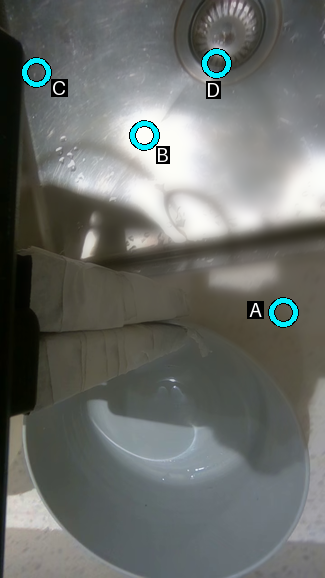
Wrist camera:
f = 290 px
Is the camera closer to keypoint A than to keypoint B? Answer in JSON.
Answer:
{"result": true}
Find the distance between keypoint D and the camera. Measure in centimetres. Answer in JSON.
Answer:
{"result_cm": 33.8}
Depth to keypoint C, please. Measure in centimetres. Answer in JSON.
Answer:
{"result_cm": 36.6}
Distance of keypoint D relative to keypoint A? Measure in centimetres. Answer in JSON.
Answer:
{"result_cm": 32.7}
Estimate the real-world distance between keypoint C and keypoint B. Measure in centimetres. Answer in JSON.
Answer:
{"result_cm": 16.2}
